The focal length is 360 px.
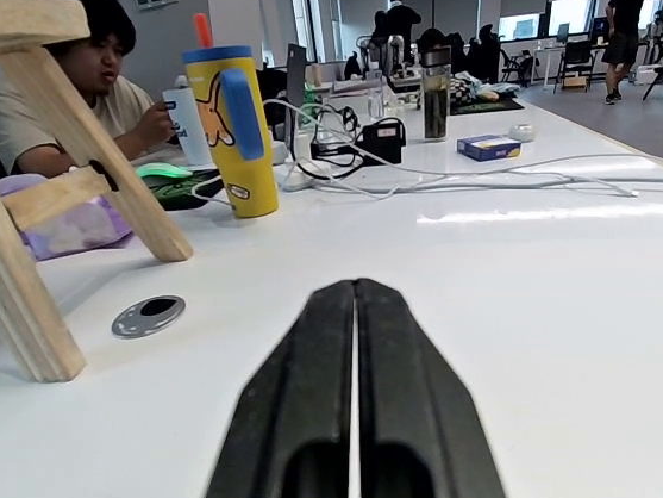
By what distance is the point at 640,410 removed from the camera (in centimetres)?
17.4

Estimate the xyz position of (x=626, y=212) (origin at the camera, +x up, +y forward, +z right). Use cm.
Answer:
(4.0, 39.0, 32.5)

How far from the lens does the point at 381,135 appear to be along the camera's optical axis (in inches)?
26.99

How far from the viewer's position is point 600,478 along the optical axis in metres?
0.148

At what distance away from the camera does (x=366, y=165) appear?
2.370 ft

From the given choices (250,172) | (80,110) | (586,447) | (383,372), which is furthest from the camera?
(250,172)

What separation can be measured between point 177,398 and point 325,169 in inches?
19.59

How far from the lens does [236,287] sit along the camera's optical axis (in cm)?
34.7

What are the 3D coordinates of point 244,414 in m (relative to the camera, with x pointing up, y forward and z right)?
(-0.028, 0.060, -0.015)

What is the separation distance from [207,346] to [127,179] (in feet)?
0.598

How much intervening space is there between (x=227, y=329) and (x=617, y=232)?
0.380 m

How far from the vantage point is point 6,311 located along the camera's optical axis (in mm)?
240

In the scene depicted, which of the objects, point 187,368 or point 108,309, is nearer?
point 187,368

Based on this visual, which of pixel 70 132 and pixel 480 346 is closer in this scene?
pixel 480 346

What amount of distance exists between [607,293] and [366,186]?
38.6 centimetres

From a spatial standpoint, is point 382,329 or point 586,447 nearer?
point 382,329

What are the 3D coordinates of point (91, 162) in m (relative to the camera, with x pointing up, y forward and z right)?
(0.074, 0.330, -0.209)

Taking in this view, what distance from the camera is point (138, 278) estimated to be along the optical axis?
15.36 inches

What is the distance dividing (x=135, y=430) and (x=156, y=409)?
16mm

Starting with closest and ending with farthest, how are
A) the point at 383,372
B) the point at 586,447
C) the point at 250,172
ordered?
the point at 383,372, the point at 586,447, the point at 250,172

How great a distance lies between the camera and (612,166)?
534mm

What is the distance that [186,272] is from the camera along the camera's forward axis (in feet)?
1.278

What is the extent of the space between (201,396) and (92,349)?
0.123 m
